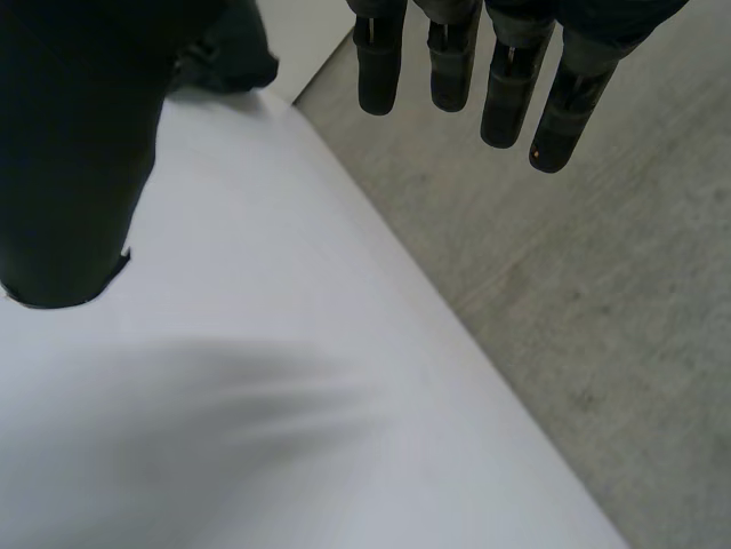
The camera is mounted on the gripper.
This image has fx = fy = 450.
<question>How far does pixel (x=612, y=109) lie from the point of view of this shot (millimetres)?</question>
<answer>Depth: 618 mm.</answer>
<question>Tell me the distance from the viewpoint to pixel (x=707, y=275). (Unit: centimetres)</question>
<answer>That's 53.3 cm.</answer>
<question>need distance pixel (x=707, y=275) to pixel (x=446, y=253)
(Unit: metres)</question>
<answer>They're about 0.340 m apart.</answer>
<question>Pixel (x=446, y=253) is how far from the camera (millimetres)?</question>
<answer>Pixel (x=446, y=253) sits about 726 mm away.</answer>
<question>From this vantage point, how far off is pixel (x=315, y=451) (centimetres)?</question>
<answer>Somewhere near 25.9 cm.</answer>
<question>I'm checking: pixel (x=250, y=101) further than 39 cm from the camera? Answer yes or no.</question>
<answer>yes</answer>
